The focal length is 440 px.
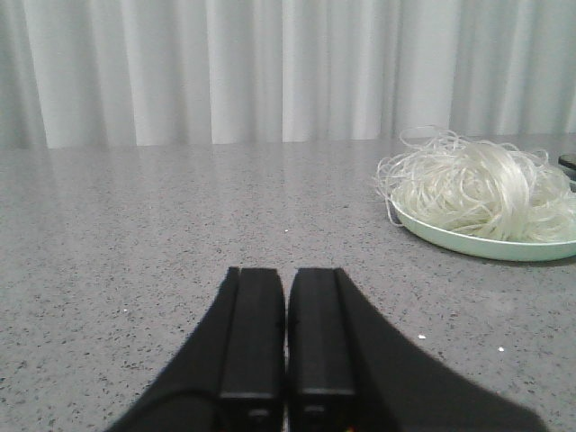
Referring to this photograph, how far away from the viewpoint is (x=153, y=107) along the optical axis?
779mm

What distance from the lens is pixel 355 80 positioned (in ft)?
2.588

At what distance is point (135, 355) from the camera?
255 mm

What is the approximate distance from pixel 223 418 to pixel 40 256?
1.208ft

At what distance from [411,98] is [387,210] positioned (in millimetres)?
410

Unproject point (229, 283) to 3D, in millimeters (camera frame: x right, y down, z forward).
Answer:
(-14, 21, 106)

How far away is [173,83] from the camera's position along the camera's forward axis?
77.7 centimetres

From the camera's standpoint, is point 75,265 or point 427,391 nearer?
point 427,391

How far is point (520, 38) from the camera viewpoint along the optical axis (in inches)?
30.40

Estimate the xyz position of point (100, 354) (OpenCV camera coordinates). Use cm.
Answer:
(-10.9, 9.1, 25.7)

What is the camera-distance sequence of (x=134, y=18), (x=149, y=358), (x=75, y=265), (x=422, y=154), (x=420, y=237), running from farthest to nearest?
(x=134, y=18)
(x=422, y=154)
(x=420, y=237)
(x=75, y=265)
(x=149, y=358)

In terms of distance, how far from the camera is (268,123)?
809 millimetres

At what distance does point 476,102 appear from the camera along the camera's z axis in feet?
2.700

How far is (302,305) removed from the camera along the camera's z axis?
0.324 feet

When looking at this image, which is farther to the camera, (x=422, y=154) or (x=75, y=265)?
(x=422, y=154)

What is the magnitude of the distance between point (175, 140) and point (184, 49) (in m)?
0.161

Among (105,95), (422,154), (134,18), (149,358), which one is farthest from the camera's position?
(105,95)

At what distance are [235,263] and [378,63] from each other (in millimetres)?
540

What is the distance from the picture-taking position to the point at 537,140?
78.3 cm

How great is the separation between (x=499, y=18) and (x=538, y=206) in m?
0.544

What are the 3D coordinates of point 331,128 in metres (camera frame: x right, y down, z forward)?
(0.080, -0.126, 0.818)

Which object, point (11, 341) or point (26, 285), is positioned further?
point (26, 285)

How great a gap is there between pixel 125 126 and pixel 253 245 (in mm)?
508
